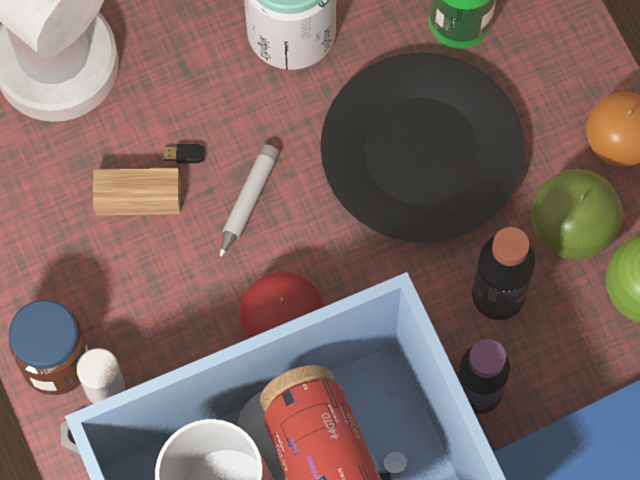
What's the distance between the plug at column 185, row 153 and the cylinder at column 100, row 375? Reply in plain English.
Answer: Straight-line distance, the plug at column 185, row 153 to the cylinder at column 100, row 375: 0.24 m.
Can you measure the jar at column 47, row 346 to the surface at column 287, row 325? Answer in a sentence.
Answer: The segment joining the jar at column 47, row 346 and the surface at column 287, row 325 has a length of 0.22 m.
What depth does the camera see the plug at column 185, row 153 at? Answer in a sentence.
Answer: Seen from the camera, the plug at column 185, row 153 lies at a depth of 1.93 m.
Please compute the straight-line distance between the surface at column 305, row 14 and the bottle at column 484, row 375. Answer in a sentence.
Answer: The direct distance between the surface at column 305, row 14 and the bottle at column 484, row 375 works out to 0.36 m.
